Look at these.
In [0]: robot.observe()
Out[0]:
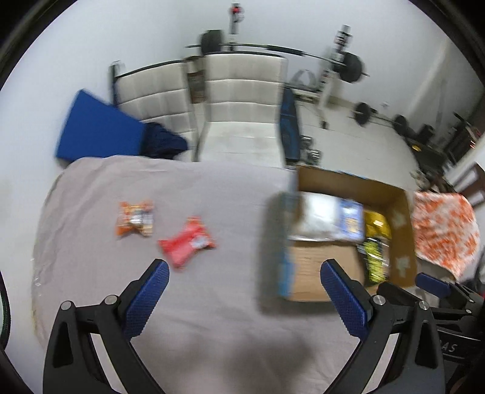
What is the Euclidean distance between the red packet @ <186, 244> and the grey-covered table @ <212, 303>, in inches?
5.2
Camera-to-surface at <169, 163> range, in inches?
18.6
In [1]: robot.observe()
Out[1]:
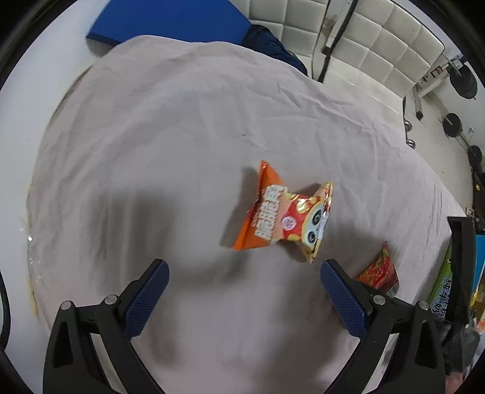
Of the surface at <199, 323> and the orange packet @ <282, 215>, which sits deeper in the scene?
surface at <199, 323>
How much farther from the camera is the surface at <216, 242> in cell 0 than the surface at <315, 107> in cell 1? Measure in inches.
7.9
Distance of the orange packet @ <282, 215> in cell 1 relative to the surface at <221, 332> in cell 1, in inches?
6.1
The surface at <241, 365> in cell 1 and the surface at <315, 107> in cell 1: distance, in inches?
13.5
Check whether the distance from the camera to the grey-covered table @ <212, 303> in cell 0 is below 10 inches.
nope
